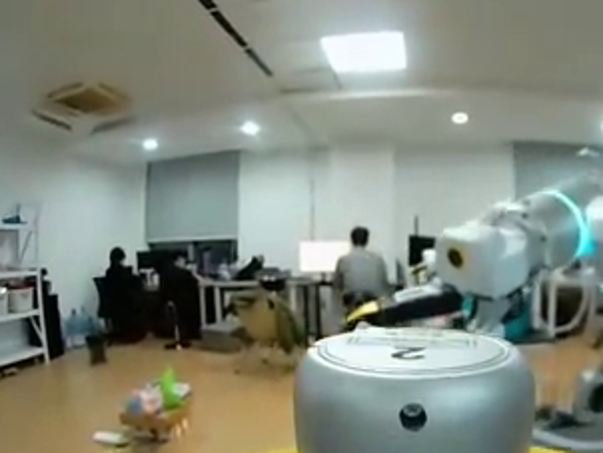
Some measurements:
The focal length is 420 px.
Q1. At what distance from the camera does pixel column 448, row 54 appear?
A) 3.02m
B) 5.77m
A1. A) 3.02m

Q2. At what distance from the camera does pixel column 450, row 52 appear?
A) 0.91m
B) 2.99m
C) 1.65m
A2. B) 2.99m

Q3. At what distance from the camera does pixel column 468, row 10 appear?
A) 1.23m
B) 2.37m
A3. B) 2.37m

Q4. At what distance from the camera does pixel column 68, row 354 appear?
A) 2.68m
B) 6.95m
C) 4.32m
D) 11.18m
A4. C) 4.32m

